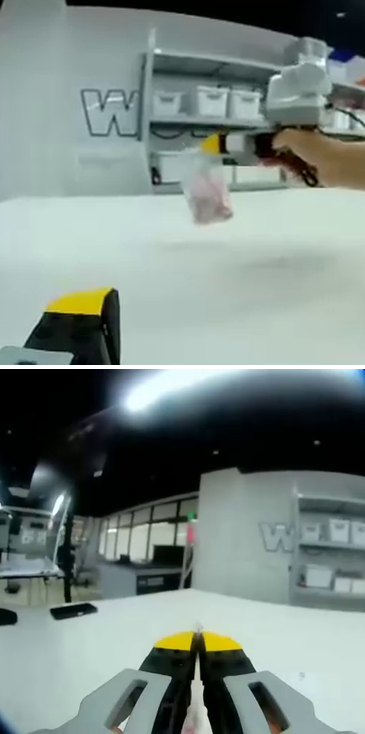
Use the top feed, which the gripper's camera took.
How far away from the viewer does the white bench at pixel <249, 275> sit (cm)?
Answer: 30.5 cm
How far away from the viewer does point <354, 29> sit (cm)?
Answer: 277.4 cm
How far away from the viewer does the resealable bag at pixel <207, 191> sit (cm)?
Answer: 42.0 cm
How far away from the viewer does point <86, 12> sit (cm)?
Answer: 257.9 cm
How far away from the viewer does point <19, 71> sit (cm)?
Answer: 235.7 cm
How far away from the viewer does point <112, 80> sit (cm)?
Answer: 271.2 cm
